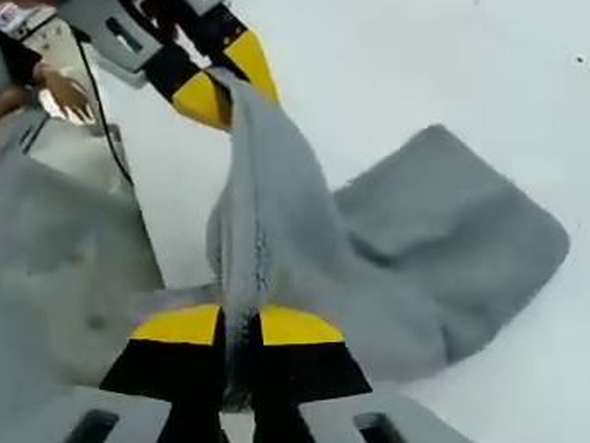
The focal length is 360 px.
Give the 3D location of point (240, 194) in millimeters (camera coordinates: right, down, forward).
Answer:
(-20, -10, 135)

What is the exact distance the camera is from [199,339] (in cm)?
8.9

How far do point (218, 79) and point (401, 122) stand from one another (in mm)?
266

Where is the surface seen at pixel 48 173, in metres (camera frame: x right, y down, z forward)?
(-0.255, -0.040, 0.314)

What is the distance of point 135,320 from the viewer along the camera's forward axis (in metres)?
0.318

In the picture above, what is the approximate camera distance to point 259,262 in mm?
126

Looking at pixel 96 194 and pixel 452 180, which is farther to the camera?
pixel 96 194

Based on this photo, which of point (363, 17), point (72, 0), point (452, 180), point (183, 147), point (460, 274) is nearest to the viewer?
point (72, 0)

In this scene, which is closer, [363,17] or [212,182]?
[212,182]

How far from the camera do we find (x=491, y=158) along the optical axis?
33.5 cm

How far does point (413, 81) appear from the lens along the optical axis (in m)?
0.410

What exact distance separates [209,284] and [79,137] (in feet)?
2.068

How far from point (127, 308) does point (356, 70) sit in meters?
0.392

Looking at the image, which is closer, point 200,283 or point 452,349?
point 452,349

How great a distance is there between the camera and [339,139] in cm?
39.2

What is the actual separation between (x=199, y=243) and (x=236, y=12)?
479mm

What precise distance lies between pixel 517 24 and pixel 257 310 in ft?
1.850

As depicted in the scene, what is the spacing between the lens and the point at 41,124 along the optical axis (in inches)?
30.89

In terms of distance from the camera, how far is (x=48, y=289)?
0.265 metres

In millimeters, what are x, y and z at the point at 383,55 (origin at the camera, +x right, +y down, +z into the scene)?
(129, -217, 446)

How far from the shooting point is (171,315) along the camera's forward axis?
100 millimetres

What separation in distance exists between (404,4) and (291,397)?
1.974 ft

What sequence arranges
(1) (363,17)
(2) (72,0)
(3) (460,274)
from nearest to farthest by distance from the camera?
(2) (72,0)
(3) (460,274)
(1) (363,17)
